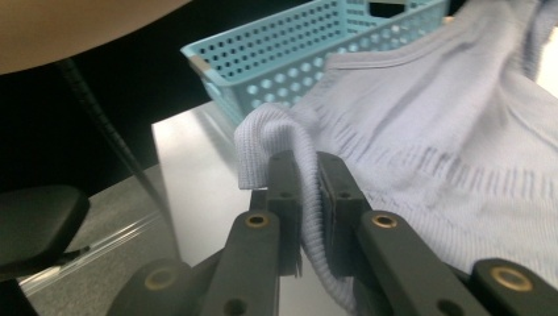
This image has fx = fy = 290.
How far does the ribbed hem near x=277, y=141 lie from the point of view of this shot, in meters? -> 0.130m
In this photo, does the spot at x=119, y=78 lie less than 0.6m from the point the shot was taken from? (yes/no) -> no
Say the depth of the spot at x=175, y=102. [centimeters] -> 133.8cm
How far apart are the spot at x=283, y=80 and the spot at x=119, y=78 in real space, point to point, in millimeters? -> 1150mm
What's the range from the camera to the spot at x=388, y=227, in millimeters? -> 68mm
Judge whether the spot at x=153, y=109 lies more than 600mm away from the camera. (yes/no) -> yes
